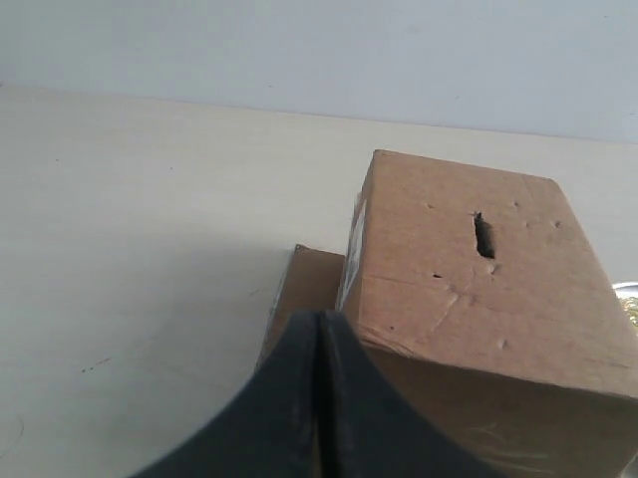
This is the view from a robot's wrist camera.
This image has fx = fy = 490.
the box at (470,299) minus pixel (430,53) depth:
-0.392m.
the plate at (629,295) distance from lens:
0.416m.
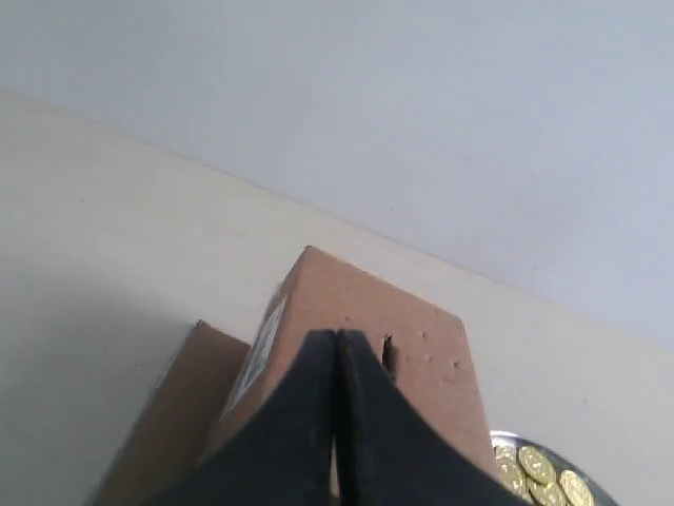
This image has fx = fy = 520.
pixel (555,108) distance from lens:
0.666m.
